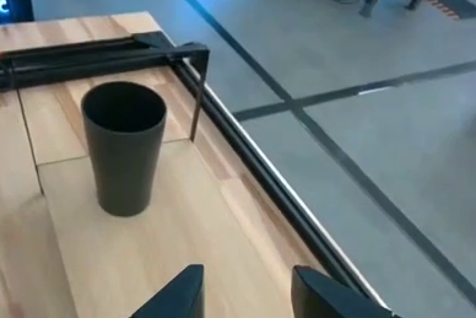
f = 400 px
### Lateral offset direction of the black tumbler at pixel (125, 109) relative to the TCP: left or right?
Confirmed: left.

### Approach-axis distance from fingertips to the black tumbler at pixel (125, 109), please. Give it in cm. No need to be exact.
Around 32cm forward.

